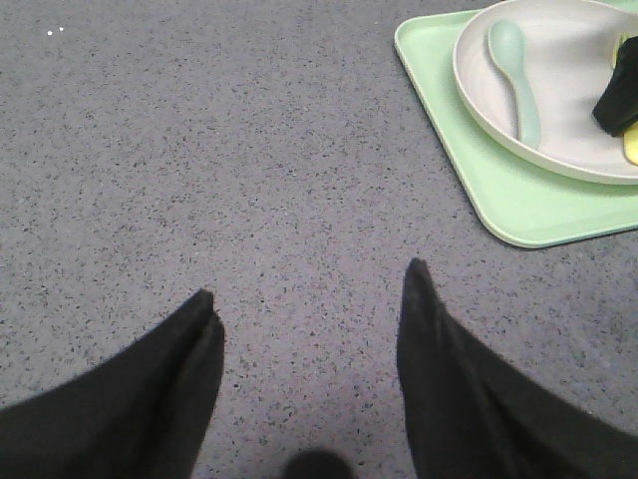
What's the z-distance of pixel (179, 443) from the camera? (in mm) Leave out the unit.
87
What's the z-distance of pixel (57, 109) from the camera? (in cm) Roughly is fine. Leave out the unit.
42
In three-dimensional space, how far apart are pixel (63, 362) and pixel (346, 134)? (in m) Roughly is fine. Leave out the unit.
0.26
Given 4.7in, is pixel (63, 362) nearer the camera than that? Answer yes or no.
no
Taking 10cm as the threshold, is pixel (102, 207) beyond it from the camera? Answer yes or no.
yes
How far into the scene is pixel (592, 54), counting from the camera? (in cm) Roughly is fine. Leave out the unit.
47
